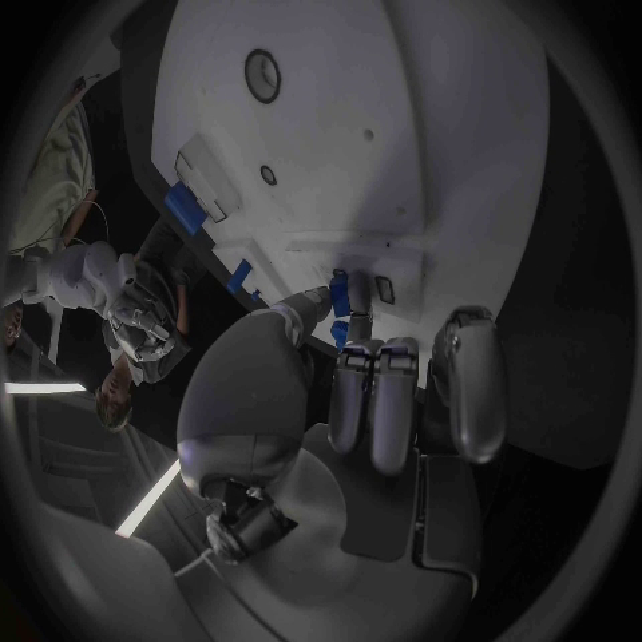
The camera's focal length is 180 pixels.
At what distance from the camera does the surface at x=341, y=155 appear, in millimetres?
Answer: 67 mm.
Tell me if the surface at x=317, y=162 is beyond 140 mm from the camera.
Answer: No.
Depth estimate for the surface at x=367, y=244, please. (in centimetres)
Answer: 11.2 cm.
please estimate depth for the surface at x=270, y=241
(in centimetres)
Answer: 17.8 cm.
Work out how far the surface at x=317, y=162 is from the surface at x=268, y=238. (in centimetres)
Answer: 11.5 cm.
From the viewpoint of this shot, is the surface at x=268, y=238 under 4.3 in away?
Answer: No.
